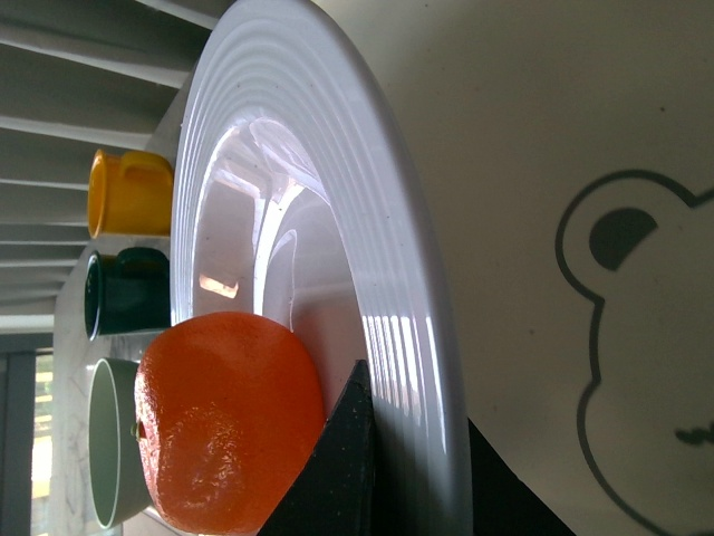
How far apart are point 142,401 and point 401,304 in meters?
0.107

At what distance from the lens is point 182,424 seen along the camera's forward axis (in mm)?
126

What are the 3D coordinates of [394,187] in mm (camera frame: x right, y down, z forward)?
(5, -12, 63)

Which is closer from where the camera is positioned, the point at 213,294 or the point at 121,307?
the point at 213,294

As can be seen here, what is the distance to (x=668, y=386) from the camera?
0.103m

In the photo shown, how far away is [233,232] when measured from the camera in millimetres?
193

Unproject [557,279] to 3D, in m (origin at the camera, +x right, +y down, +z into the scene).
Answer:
(0.056, 0.002, 0.124)

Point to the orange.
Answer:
(218, 419)

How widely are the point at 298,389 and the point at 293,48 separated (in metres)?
0.097

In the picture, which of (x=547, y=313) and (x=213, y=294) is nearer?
(x=547, y=313)

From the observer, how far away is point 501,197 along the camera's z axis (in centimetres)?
13.6

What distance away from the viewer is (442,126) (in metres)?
0.154

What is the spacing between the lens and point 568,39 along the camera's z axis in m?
0.123

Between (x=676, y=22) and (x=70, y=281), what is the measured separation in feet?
3.556

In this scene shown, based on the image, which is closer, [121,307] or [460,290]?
[460,290]

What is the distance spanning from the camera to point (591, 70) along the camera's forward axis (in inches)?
4.66

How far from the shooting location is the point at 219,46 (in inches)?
5.50

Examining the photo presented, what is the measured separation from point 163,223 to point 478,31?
1.030 feet
